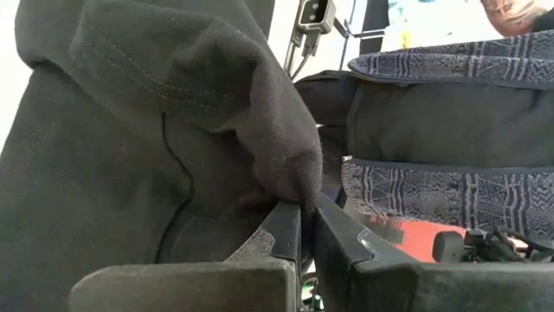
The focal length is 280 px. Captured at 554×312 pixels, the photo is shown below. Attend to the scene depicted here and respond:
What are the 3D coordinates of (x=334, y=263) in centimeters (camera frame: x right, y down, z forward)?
(1.4, 2.6, 7.0)

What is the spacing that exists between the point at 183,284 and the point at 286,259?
2.8 cm

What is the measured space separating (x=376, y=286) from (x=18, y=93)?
10.67 inches

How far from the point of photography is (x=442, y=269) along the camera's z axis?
0.035 m

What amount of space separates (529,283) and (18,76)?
0.290 metres

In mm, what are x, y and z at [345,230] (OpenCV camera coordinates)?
(17, 19, 73)

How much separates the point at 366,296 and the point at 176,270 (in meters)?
0.034

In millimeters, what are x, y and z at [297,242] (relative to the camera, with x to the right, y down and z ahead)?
(4, 20, 68)

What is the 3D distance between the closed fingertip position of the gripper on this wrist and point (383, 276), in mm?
66

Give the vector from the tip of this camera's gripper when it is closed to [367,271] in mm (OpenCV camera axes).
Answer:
(6, 2, -58)

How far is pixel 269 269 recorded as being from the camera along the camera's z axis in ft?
0.116

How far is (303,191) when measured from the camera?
0.099 meters

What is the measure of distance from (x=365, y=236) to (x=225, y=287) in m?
0.045

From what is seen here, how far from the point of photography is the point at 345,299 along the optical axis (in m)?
0.062

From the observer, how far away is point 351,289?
58mm

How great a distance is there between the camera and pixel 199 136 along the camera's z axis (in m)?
0.136

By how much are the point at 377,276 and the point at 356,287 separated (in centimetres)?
1.1

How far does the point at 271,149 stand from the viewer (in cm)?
10.0

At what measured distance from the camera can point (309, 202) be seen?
0.095m

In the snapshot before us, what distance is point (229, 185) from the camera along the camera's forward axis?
5.33 inches
